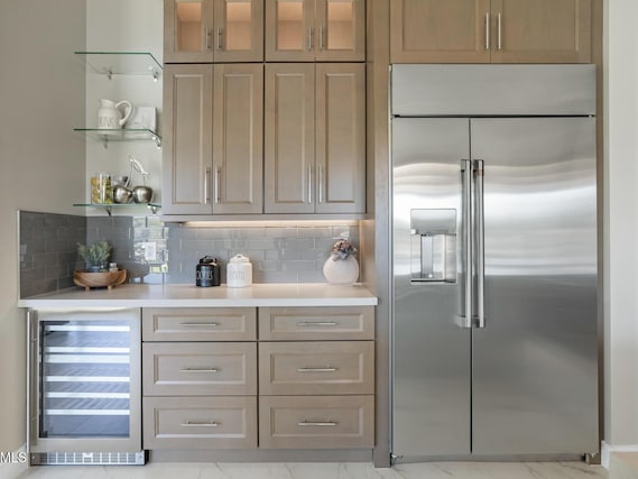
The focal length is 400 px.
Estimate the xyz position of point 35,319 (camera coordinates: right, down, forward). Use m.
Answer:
(-1.54, 0.43, 2.10)

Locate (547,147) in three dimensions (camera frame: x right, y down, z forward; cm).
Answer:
(122, -49, 217)

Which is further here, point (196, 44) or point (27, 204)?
point (196, 44)

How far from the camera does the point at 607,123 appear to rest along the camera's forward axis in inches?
88.5

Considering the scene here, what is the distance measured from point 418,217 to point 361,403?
1051 mm

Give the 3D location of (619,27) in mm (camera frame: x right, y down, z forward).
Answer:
(1650, -1165, 2244)

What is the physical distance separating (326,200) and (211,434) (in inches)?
58.4

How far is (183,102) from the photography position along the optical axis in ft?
7.97

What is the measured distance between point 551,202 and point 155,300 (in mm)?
2187

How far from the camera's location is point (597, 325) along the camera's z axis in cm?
220

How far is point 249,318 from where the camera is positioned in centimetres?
213

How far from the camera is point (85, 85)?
2703mm

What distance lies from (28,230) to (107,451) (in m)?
1.28

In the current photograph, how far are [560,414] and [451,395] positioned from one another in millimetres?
601

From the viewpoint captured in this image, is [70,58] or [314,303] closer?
[314,303]

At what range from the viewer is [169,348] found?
6.93 ft

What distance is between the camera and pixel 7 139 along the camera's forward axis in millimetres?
1971

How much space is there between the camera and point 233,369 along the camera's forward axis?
2.13 m

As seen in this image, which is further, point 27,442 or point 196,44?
point 196,44

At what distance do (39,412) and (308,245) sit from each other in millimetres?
1853

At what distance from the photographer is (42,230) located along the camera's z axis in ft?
7.36
